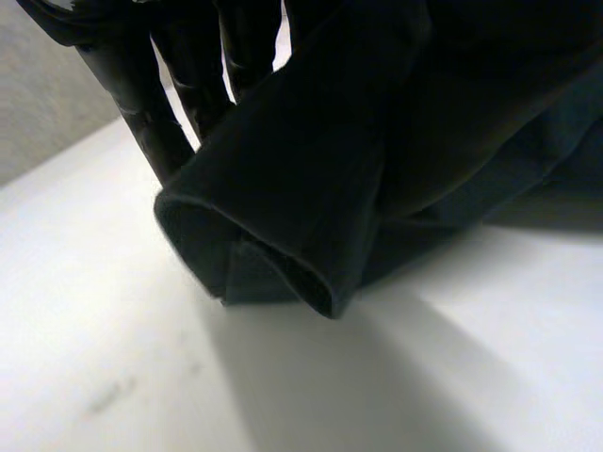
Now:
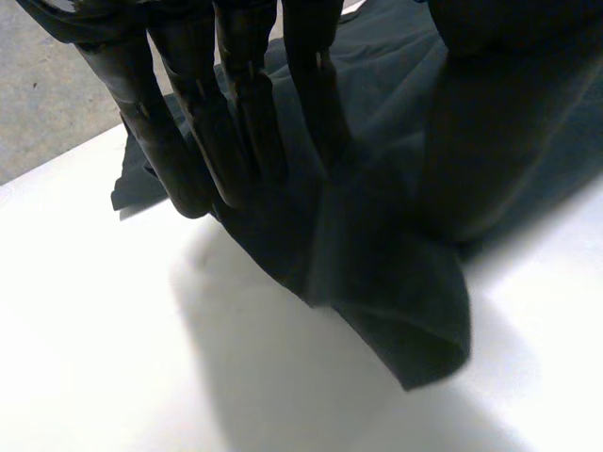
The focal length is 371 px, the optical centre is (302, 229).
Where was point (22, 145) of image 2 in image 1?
[77, 114]
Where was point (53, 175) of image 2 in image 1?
[113, 140]
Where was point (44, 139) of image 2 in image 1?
[96, 108]
